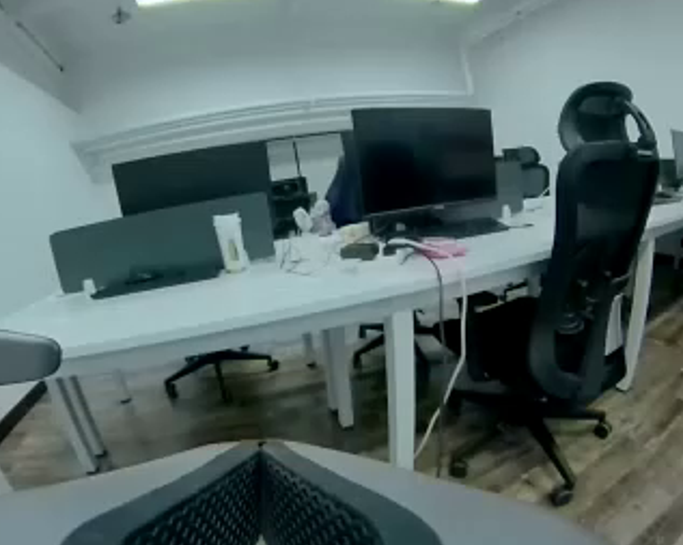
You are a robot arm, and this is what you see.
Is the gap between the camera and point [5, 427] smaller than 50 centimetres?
no
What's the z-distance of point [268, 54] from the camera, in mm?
about 3253 millimetres
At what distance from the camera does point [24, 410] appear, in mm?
about 1321 millimetres
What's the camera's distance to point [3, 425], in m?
about 1.101 metres
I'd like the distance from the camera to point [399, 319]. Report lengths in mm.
about 735 millimetres
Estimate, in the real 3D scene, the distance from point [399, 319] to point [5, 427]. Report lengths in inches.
about 84.3 inches
